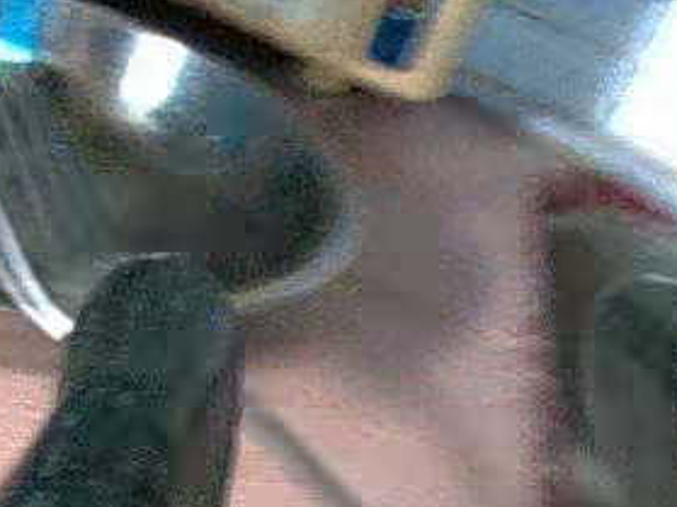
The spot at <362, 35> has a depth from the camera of 34.3 cm.
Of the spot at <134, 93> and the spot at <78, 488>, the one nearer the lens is the spot at <78, 488>.
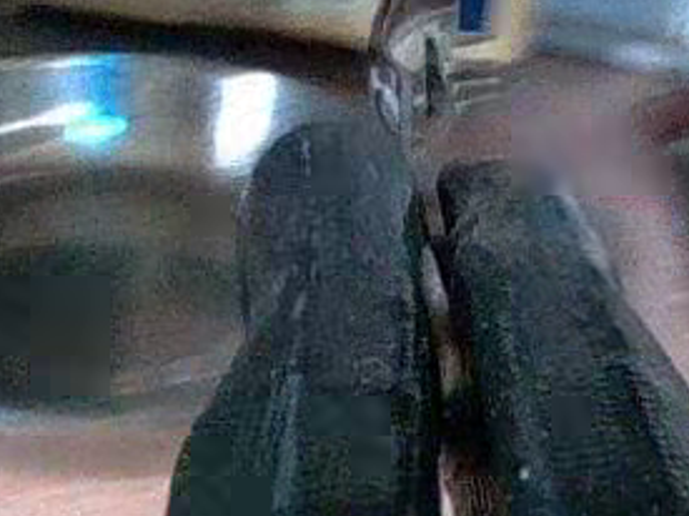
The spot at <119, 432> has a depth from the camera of 16.7 cm.
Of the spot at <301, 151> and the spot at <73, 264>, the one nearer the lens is the spot at <301, 151>.
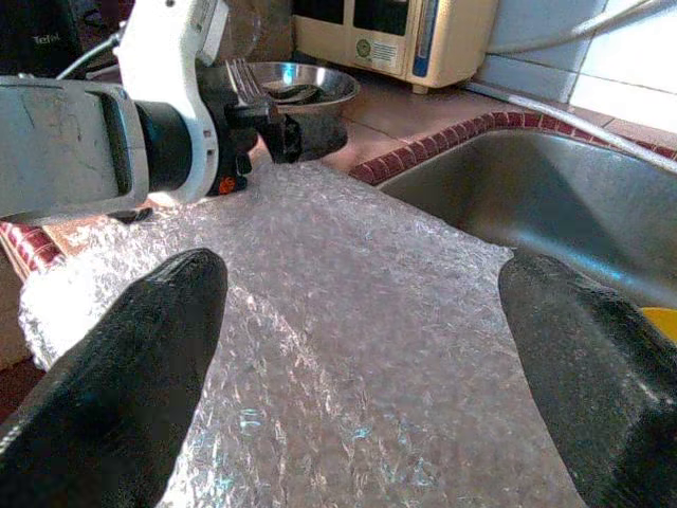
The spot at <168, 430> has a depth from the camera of 7.0 cm.
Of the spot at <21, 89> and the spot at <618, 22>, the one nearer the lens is the spot at <21, 89>.
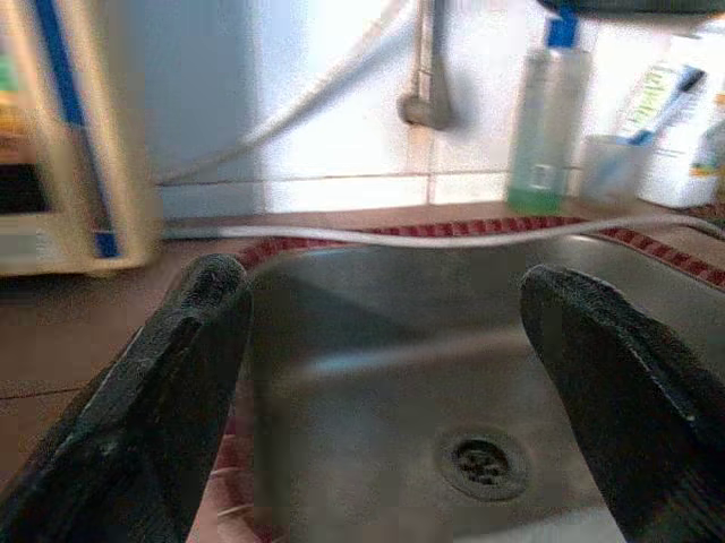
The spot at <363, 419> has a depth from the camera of 43.0 cm.
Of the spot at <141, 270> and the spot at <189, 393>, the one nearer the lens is the spot at <189, 393>.
